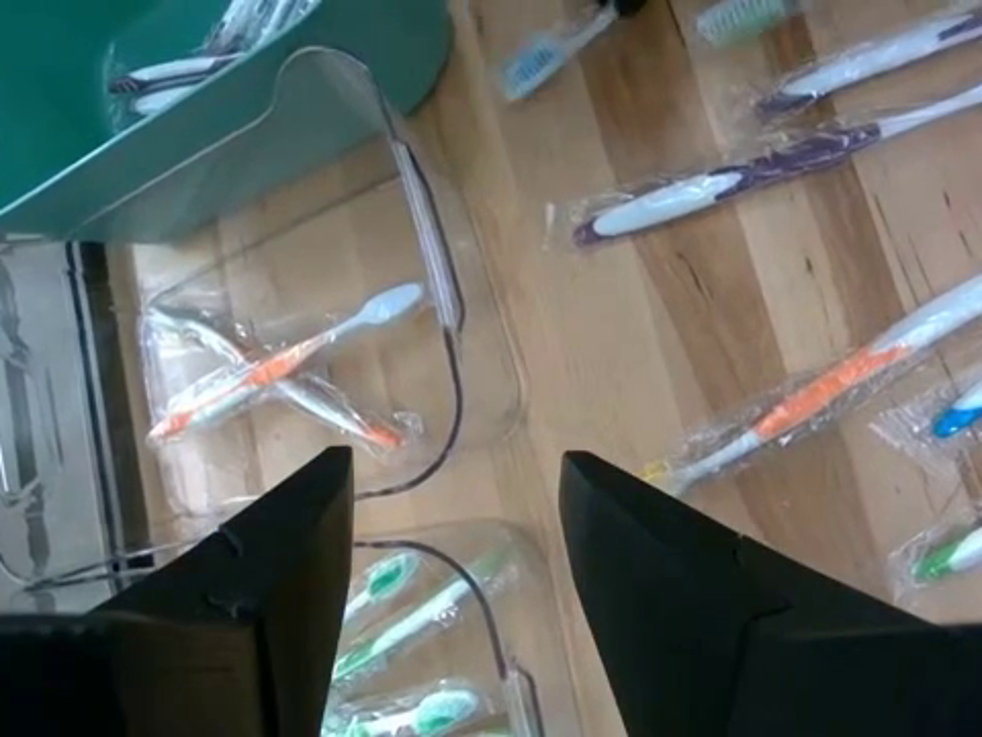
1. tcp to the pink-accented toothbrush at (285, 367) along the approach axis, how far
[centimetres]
23.8 centimetres in the pointing direction.
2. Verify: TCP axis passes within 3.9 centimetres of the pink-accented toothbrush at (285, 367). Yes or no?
No.
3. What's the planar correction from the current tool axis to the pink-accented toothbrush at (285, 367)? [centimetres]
Move 7.6 centimetres left and 6.2 centimetres down.
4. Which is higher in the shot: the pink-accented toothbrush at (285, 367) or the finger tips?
The pink-accented toothbrush at (285, 367) is higher in the shot.
